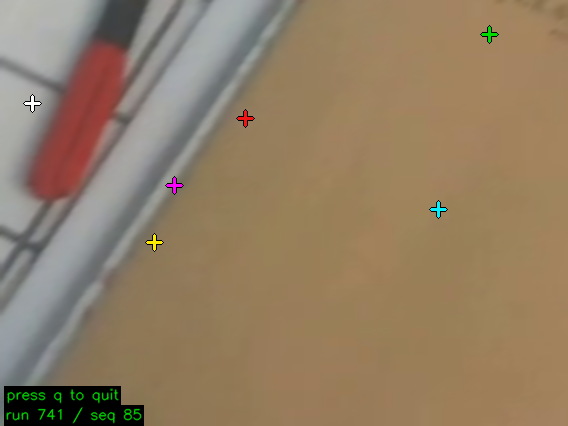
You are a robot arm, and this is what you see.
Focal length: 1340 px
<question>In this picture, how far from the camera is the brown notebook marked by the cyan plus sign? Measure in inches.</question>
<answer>Somewhere near 11.8 inches.</answer>
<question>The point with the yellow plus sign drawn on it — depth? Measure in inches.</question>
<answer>Around 11.9 inches.</answer>
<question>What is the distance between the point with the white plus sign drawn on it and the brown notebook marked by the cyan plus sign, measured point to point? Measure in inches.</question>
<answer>Around 4.4 inches.</answer>
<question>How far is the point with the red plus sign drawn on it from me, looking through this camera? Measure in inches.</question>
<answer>Roughly 12.4 inches from the viewpoint.</answer>
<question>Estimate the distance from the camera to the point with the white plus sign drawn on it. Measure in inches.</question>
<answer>About 13.5 inches.</answer>
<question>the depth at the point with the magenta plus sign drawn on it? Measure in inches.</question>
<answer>About 12.4 inches.</answer>
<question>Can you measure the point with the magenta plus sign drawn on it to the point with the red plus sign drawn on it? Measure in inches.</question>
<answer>~0.9 inches</answer>
